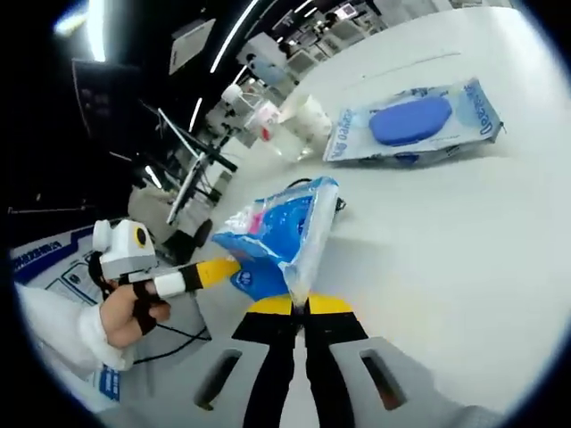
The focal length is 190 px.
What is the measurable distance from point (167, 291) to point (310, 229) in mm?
157

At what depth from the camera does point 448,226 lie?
103mm

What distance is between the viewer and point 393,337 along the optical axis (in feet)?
0.303

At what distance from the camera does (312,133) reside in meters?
0.246

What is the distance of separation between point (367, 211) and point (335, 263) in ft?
0.186

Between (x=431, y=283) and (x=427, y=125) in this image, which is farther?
(x=427, y=125)

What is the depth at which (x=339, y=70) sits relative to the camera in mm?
496

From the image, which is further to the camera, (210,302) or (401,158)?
(210,302)

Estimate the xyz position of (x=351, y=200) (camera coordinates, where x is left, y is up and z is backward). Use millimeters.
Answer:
(-57, 8, -192)

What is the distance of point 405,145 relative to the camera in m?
0.158

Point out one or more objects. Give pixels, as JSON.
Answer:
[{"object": "bag", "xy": [281, 232]}]

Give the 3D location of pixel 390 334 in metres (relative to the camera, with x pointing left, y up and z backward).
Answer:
(-0.063, -0.087, -0.095)

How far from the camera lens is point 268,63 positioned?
8.928 ft

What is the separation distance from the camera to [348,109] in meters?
0.248

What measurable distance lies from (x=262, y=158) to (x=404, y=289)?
0.482 meters

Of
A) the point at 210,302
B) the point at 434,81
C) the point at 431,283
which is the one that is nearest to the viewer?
the point at 431,283

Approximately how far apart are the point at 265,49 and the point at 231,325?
5819mm

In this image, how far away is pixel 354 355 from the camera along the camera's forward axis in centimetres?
4.7
